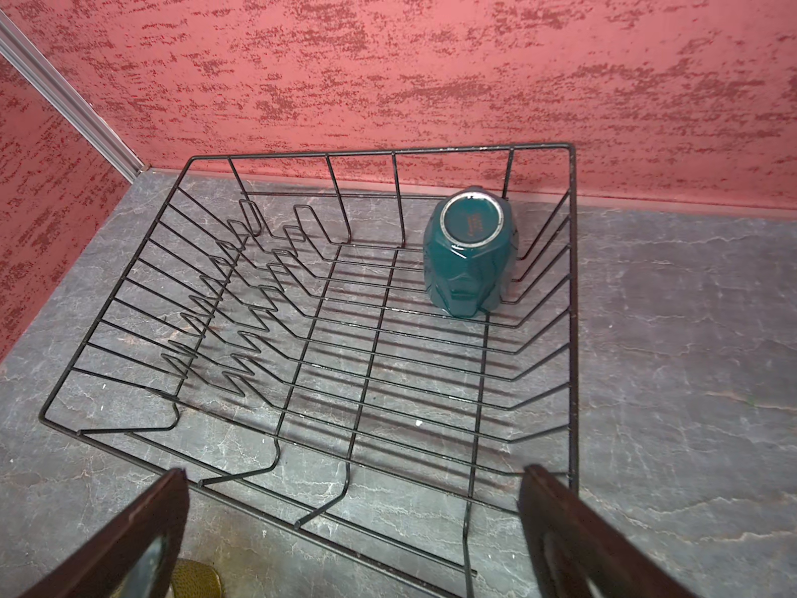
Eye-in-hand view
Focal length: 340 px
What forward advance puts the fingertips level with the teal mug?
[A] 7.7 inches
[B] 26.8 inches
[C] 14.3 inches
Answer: A
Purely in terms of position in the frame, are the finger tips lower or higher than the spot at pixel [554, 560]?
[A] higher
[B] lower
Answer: A
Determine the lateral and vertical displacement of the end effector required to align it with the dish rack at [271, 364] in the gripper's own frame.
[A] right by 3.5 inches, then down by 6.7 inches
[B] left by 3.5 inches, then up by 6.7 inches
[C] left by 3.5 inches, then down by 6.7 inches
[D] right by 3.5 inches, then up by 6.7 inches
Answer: C
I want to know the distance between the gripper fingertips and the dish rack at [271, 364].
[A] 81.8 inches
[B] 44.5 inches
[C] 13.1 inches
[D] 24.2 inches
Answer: C
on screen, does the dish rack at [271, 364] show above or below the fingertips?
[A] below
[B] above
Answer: B
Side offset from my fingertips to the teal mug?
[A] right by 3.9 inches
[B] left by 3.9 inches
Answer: A
